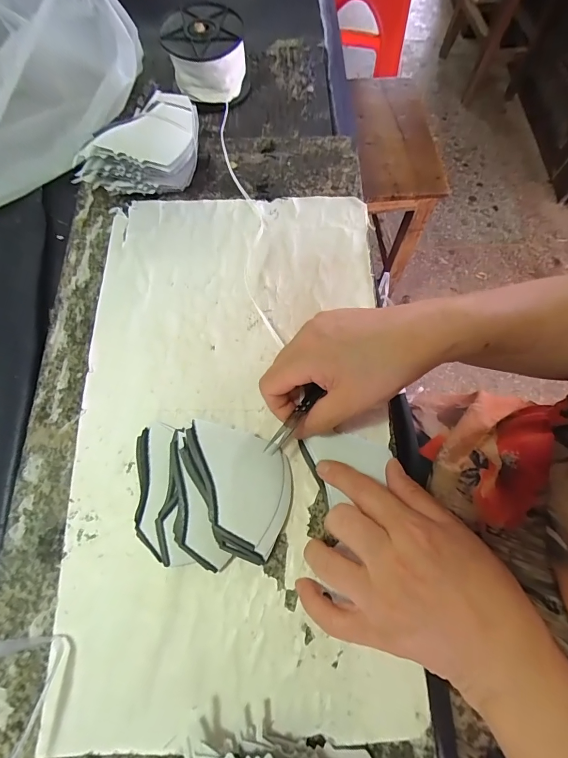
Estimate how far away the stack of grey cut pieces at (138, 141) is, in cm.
37.1
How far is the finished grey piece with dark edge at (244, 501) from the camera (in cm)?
27.8
